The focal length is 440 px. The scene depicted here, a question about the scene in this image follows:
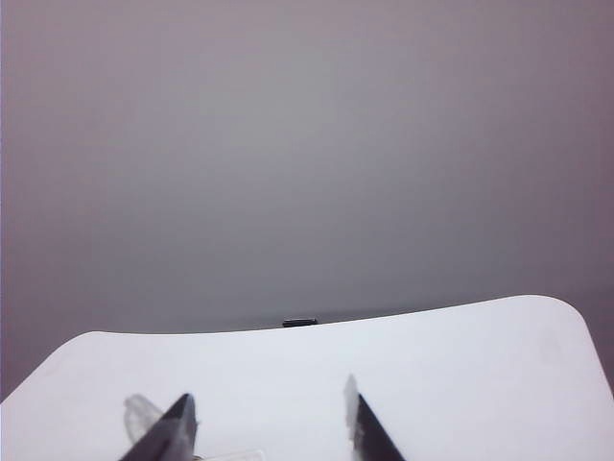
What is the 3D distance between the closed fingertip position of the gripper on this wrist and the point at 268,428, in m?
0.37

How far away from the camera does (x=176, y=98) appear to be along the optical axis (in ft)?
2.64

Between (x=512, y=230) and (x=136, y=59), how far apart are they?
73.1cm

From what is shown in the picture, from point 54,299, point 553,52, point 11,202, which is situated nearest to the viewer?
point 553,52

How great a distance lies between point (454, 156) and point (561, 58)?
0.653ft

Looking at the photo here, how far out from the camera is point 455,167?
0.74m

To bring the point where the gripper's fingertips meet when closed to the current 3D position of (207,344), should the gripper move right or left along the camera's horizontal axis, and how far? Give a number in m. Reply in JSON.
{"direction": "left", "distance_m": 0.130}

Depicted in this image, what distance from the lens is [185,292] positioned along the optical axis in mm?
1093

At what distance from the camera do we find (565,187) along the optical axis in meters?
0.71

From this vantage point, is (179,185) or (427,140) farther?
(179,185)

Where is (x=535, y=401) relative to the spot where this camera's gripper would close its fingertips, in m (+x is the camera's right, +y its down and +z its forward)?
(0.196, 0.108, 0.272)

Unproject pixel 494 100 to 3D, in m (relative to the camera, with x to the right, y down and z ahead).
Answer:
(0.276, -0.195, 0.665)

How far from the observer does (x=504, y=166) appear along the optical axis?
28.14 inches

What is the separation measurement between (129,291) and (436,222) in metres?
0.81

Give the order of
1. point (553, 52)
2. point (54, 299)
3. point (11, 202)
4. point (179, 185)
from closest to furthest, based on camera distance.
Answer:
point (553, 52) < point (179, 185) < point (11, 202) < point (54, 299)

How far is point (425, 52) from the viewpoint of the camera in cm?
65.4

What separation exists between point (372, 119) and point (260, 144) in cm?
21.4

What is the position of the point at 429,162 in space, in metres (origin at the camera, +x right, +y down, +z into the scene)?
(0.199, -0.113, 0.744)

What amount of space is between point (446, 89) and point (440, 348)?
411 mm

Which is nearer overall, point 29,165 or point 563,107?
point 563,107

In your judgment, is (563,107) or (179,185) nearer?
(563,107)

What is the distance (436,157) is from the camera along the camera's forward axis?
735mm

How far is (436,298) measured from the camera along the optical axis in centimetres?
89.4

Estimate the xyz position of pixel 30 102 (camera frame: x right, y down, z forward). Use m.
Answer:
(-0.576, -0.259, 0.893)

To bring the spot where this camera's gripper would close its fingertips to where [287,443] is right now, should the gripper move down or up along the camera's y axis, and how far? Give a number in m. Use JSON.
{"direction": "down", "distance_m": 0.161}

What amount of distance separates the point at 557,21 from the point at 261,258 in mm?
674

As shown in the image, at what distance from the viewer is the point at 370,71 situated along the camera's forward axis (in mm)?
689
